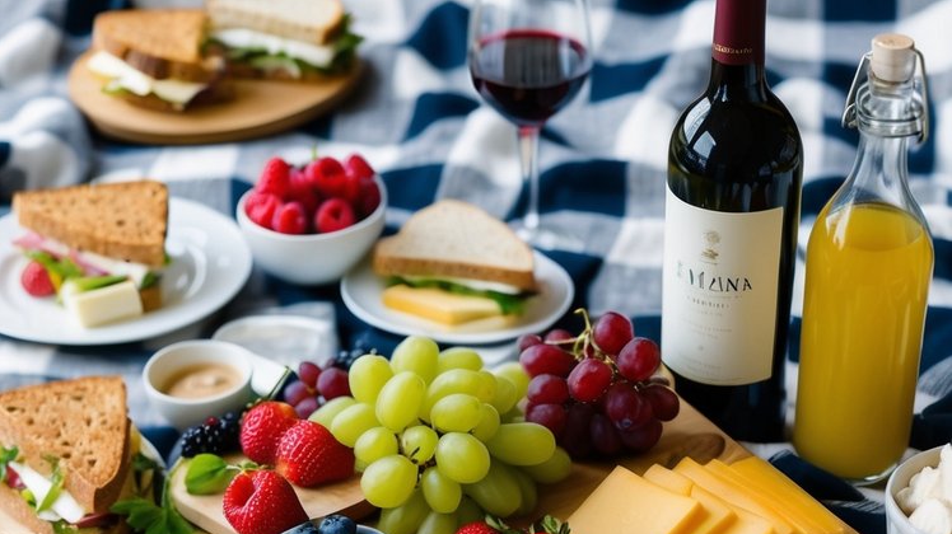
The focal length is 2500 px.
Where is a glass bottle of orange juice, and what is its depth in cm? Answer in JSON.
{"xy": [868, 282], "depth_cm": 135.5}
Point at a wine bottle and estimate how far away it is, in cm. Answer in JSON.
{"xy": [733, 221], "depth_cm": 134.6}
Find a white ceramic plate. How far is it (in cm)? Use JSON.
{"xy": [47, 318], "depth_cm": 164.2}
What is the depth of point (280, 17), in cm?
188.6
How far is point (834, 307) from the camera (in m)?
1.375
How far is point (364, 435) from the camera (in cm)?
139.5
